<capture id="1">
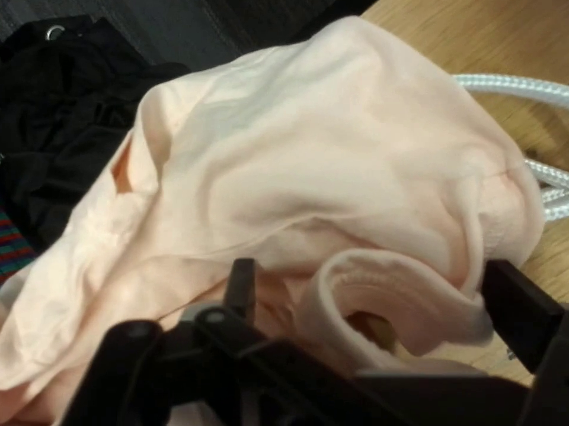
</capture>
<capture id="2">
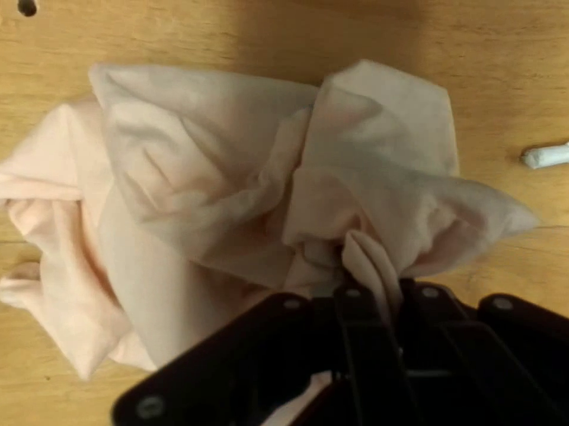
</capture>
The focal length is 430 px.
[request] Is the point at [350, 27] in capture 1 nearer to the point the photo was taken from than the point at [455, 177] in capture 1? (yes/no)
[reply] No.
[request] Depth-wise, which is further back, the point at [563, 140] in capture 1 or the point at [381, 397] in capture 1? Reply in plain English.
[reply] The point at [563, 140] in capture 1, I'd say.
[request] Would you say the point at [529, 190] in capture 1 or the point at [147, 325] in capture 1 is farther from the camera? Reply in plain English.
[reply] The point at [529, 190] in capture 1, it's more distant.
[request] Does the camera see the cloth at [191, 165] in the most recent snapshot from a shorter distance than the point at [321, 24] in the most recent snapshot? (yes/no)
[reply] Yes.
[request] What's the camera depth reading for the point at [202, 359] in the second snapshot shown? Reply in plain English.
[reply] Around 9.7 centimetres.
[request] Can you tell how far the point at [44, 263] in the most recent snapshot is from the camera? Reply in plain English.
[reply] 21.4 centimetres from the camera.
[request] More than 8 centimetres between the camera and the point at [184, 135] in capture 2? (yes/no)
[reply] Yes.
